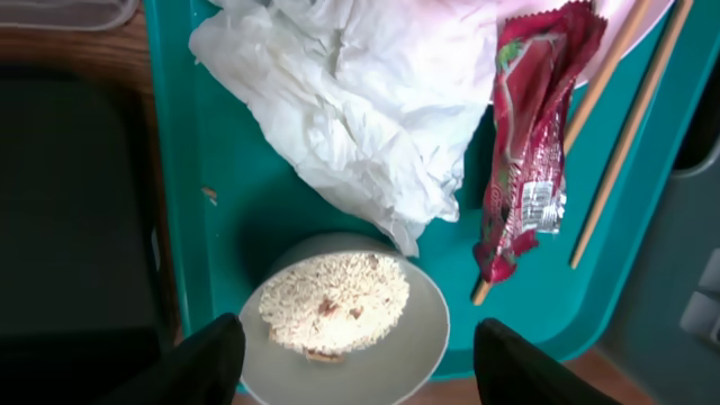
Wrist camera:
If I draw an arrow from the wrapper near (523,147) to the gripper, does it point left or right?
A: right B: left

B

If the image centre were the origin and the x-axis pointed left, would the teal tray near (186,169)'s x value be positive or negative?
A: negative B: positive

B

Does a rightward nudge carry the teal tray near (186,169) away from the centre or toward the centre of the image?
A: toward the centre B: away from the centre

A

